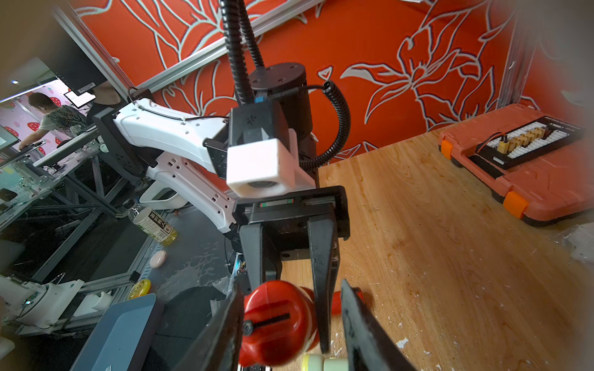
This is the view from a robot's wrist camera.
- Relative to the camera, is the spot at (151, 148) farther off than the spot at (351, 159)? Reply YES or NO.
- NO
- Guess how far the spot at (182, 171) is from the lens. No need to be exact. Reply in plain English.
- The distance between the lens and the spot at (182, 171) is 415 mm.
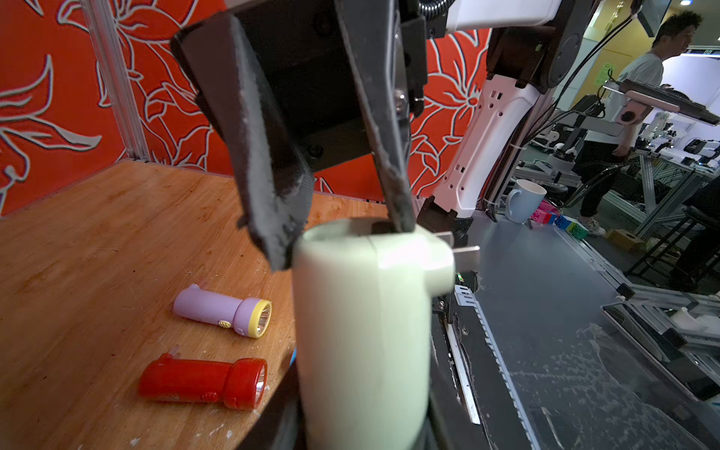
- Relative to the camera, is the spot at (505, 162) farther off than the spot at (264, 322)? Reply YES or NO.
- YES
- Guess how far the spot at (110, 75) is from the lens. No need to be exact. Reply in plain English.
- The distance between the lens and the spot at (110, 75) is 593 mm.
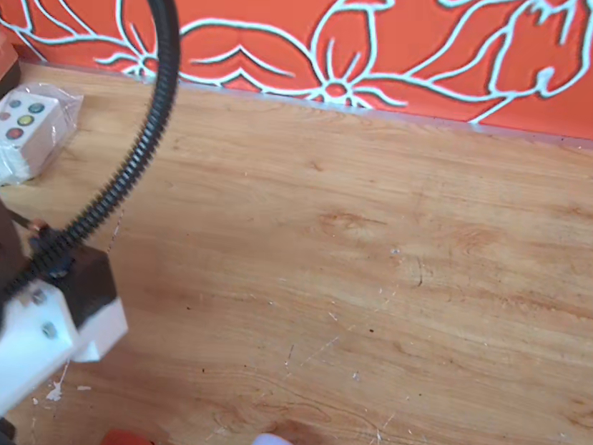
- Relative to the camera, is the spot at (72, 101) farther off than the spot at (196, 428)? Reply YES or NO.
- YES
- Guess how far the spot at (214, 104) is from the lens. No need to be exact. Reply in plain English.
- The distance between the lens and the spot at (214, 104) is 570 mm.
